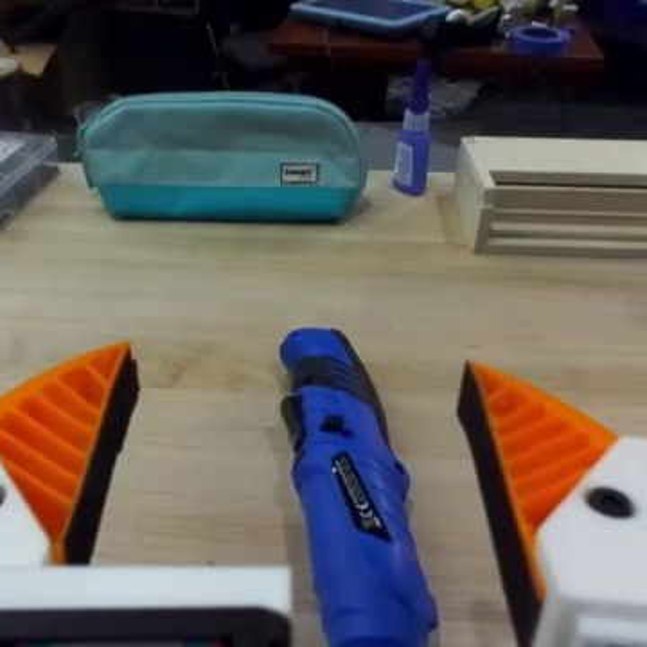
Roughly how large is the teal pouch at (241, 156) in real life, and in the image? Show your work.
Actual span ≈ 24.0 cm
Edge pixels: (79, 156), (360, 156)
Span in the image = 360 − 79 = 281 px
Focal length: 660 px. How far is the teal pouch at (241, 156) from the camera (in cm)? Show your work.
Depth = focal length × actual span ÷ span in the image = 660 × 24.0 ÷ 281 = 56.4 cm
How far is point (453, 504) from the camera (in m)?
0.341
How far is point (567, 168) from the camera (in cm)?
52.6
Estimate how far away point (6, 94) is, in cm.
294.9
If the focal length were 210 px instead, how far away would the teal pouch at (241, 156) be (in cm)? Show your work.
Depth = focal length × actual span ÷ span in the image = 210 × 24.0 ÷ 281 = 17.9 cm
